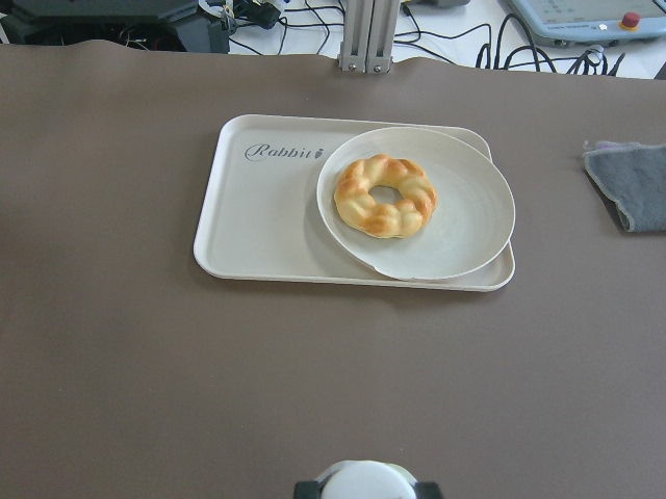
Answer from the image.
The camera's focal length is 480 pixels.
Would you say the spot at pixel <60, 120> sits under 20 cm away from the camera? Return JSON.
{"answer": false}
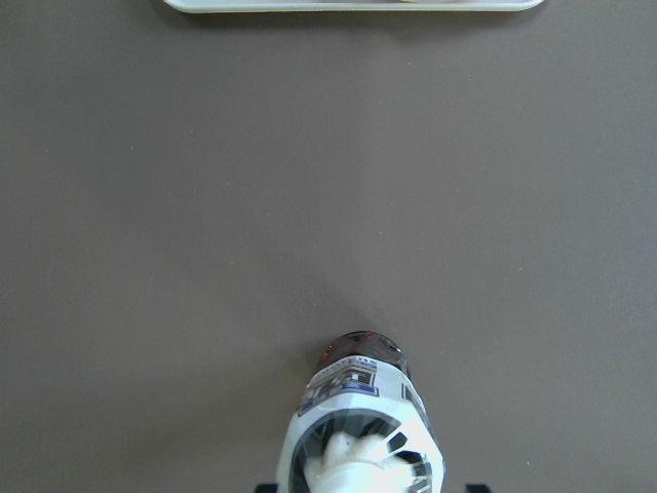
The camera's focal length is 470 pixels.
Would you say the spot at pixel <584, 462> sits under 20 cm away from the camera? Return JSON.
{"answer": false}
